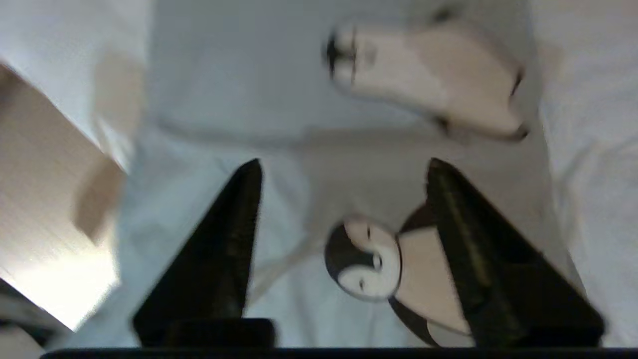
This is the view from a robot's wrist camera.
The surface at [70, 55] is how far from the camera?
[A] 12.7 centimetres
[B] 6.9 centimetres
[C] 43.4 centimetres
[D] 23.5 centimetres
C
What's the length of the vector from the surface at [545, 67] to the surface at [70, 55]?
[A] 57.7 centimetres
[B] 33.5 centimetres
A
Verify: the surface at [545, 67] has smaller depth from the camera than the surface at [455, 320].
[A] Yes
[B] No
B
